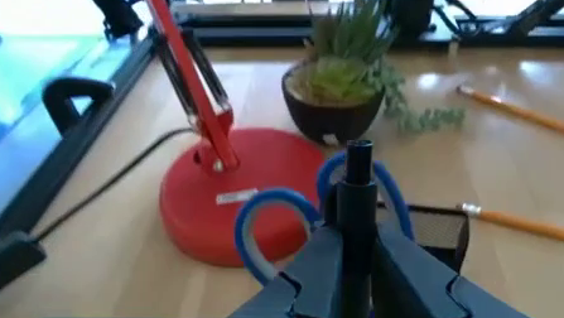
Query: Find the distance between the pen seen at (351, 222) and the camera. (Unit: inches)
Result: 3.8 inches
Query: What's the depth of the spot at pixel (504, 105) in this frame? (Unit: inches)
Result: 17.0 inches
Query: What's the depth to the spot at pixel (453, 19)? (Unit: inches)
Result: 21.5 inches
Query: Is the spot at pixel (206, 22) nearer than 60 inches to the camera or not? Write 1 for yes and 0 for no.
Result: 1
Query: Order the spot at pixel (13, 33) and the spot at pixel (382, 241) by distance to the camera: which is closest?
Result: the spot at pixel (382, 241)
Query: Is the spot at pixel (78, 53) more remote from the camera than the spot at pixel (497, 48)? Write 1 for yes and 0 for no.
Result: 1
